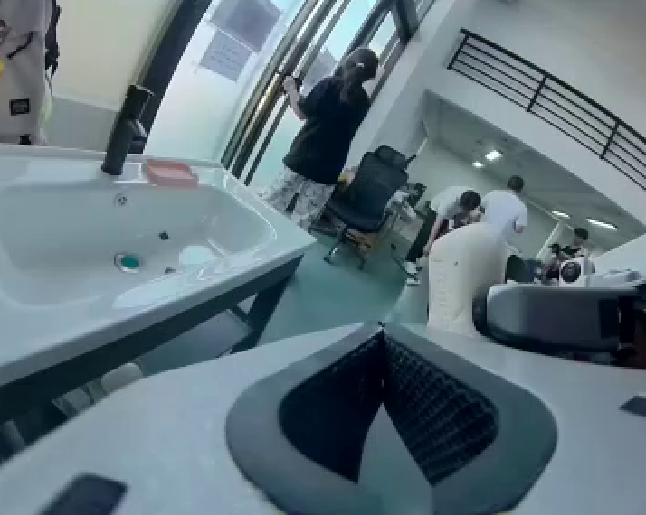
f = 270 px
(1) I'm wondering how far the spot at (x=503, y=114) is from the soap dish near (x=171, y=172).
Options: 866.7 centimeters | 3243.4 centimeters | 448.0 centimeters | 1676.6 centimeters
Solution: 448.0 centimeters
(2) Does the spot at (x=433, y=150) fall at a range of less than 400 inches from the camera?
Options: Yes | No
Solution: Yes
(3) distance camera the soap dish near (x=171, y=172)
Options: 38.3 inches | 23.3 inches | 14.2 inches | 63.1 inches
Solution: 23.3 inches
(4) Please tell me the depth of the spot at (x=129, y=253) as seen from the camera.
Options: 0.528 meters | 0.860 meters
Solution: 0.528 meters
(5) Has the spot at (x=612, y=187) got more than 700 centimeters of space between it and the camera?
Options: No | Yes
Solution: No
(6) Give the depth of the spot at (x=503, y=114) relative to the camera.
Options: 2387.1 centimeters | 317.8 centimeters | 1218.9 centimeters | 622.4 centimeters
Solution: 317.8 centimeters
